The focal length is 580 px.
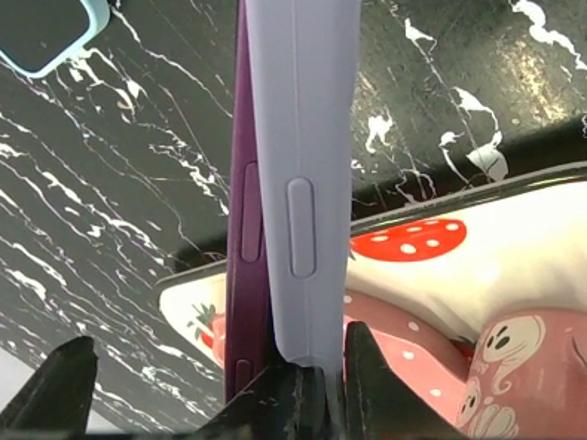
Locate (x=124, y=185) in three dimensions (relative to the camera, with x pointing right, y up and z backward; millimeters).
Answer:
(-101, 20, -359)

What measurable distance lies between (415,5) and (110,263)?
316mm

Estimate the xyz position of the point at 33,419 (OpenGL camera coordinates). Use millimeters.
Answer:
(-63, -49, -143)

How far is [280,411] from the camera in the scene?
0.086 metres

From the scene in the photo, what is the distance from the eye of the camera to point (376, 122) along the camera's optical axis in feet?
0.809

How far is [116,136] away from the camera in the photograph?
32.7cm

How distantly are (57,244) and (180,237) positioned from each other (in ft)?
0.437

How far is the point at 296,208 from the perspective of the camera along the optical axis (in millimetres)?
84

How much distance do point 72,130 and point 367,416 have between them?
0.301 meters

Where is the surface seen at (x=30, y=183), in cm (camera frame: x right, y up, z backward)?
(-17.5, 2.4, -40.4)

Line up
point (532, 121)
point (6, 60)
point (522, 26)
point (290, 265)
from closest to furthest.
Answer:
point (290, 265)
point (522, 26)
point (532, 121)
point (6, 60)

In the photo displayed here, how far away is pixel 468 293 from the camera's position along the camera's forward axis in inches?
11.57

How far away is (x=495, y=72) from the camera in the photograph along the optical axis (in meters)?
0.207

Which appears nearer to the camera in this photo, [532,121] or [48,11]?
[532,121]

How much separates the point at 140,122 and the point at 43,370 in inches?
7.07

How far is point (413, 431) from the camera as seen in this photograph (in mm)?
76

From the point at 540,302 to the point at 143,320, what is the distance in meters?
0.334

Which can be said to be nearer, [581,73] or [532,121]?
[581,73]

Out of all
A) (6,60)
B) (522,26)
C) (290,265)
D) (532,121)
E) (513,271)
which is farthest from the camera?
(6,60)

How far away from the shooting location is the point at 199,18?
0.810ft

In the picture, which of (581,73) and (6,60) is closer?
(581,73)

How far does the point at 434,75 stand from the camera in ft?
0.718

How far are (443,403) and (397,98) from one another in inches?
7.54
